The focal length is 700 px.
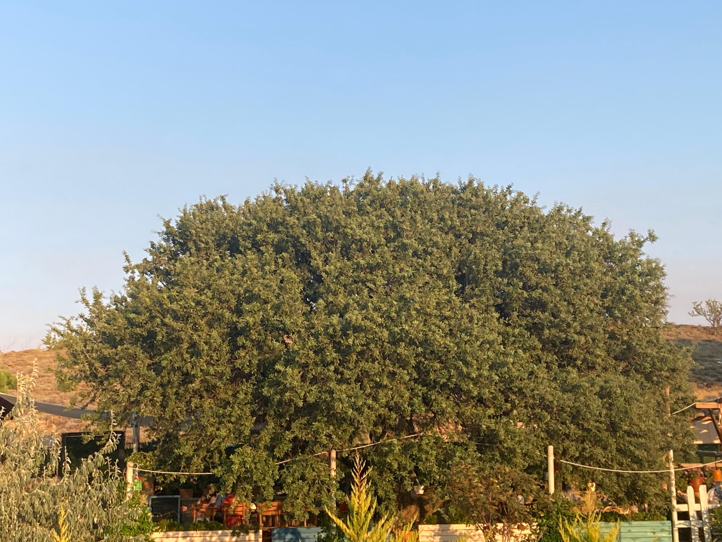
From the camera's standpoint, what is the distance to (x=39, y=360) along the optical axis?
6438 centimetres

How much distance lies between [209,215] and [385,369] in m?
10.8

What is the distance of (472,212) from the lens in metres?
29.1

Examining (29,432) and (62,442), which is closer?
(29,432)

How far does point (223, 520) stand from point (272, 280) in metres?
8.88

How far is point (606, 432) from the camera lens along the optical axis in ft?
77.8

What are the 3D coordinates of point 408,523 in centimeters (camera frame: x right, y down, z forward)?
(153, 822, 2280)

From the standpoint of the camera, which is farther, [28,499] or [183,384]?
[183,384]

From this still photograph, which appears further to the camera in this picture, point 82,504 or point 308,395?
point 308,395

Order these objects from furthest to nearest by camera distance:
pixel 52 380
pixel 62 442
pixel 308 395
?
1. pixel 52 380
2. pixel 62 442
3. pixel 308 395

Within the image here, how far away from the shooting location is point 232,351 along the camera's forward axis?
24266 mm

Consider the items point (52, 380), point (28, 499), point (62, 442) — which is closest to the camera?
point (28, 499)

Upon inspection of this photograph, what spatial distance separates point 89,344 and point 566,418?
644 inches

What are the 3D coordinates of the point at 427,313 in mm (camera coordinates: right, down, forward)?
(2247, 1446, 23703)

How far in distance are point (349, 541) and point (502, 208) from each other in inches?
739

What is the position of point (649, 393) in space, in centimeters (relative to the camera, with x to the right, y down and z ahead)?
(1090, 462, 2641)

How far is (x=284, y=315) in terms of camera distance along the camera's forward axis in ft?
78.6

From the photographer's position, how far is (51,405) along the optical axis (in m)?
31.3

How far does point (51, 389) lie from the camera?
174ft

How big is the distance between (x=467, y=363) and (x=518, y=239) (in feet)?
22.0

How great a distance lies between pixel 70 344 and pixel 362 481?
1092 cm

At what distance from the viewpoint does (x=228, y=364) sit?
23.7 meters

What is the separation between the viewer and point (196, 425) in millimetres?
22797
